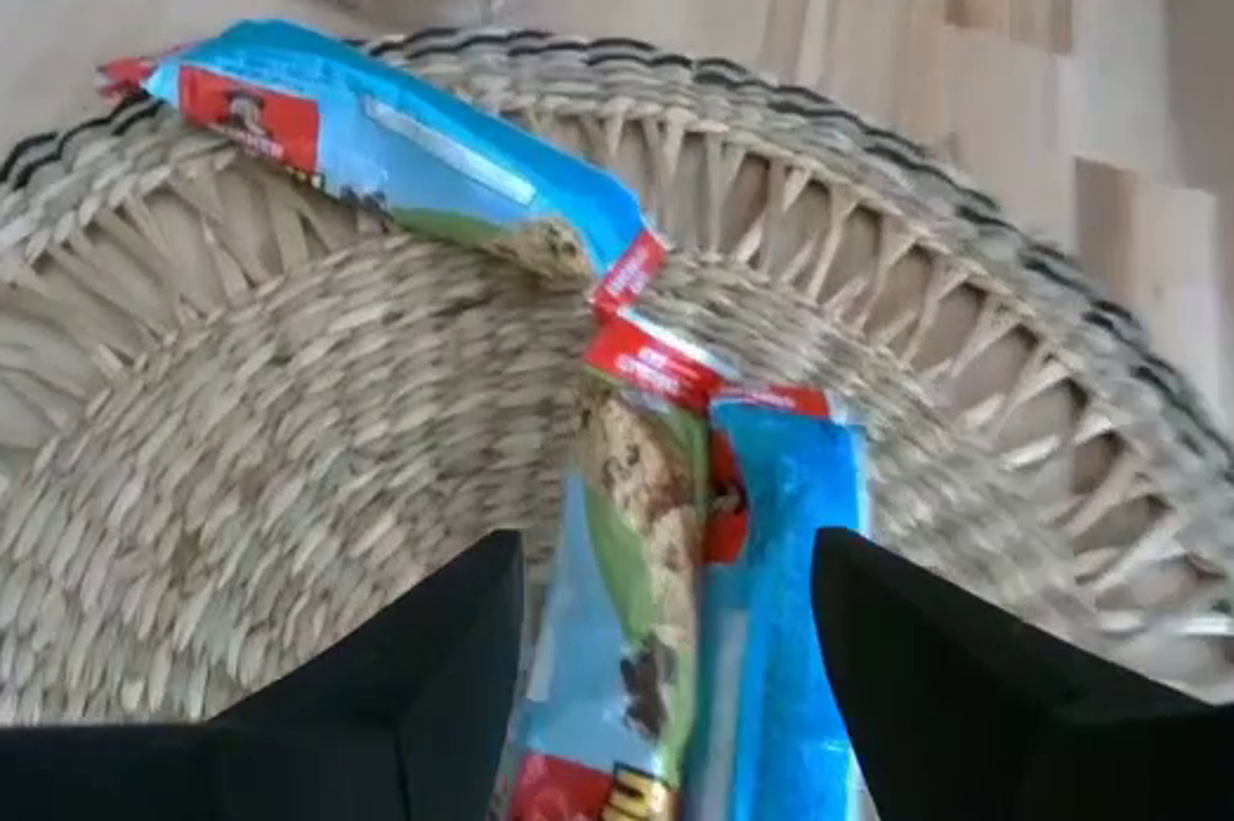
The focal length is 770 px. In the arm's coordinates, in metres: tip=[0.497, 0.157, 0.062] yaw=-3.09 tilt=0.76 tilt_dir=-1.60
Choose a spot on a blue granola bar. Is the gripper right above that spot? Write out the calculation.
Blue granola bar: pixel (657, 616)
Spot straight below the gripper: (633, 603)
Offset right in the image ≈ 0.005 m
Offset up in the image ≈ -0.003 m
Image right, in the arm's axes = (cos(yaw), sin(yaw)) = (cos(-3.09), sin(-3.09)) = (-0.999, -0.052)
Image up, in the arm's axes = (-sin(yaw), cos(yaw)) = (0.052, -0.999)
Move = offset right * image right + offset up * image up = 0.005 * (-0.999, -0.052) + (-0.003) * (0.052, -0.999) = (-0.005, 0.003) m
Goal = tip + move = (0.497, 0.157) + (-0.005, 0.003) = (0.492, 0.160) m
Length of the move = sqrt((-0.005)^2 + 0.003^2) = 0.006 m
Lined up (within 0.02 m)? 0.006 < 0.02, so yes
